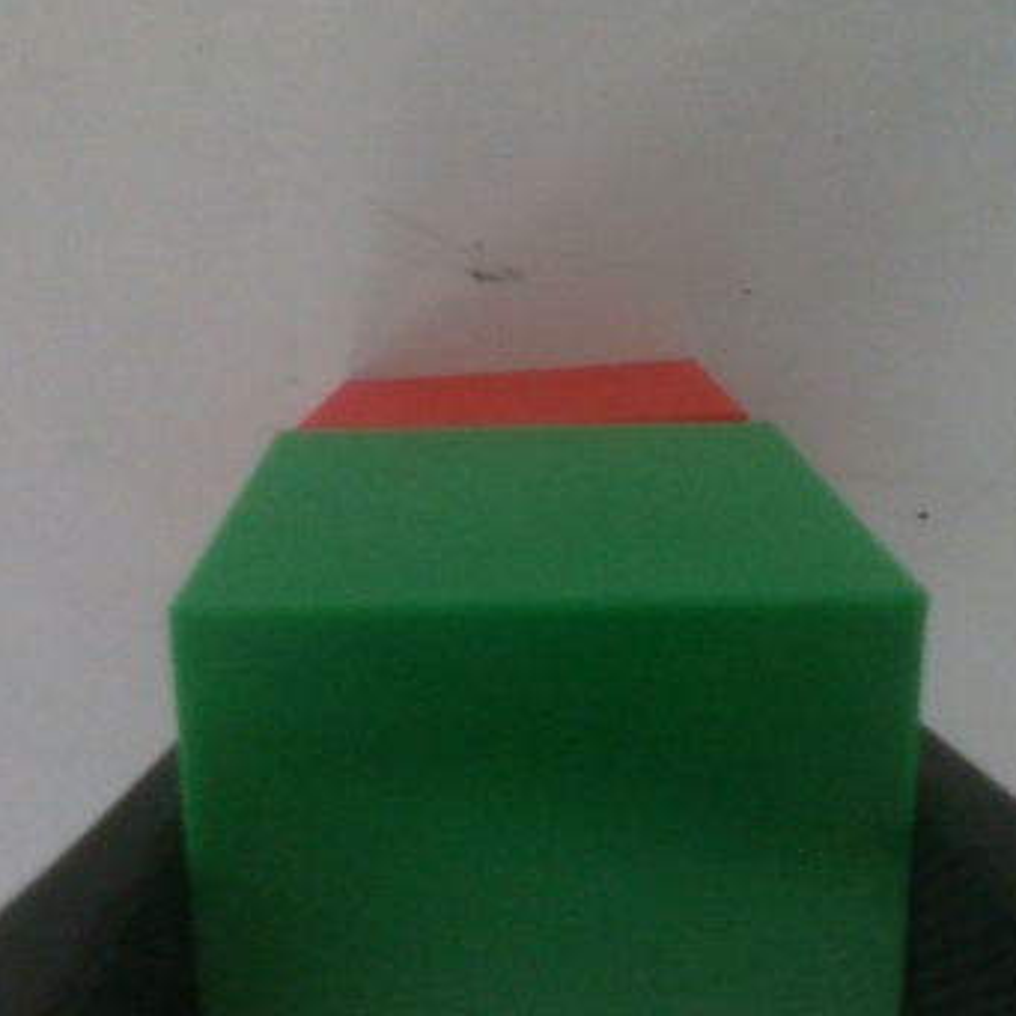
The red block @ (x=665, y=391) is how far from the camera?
17.6 centimetres.

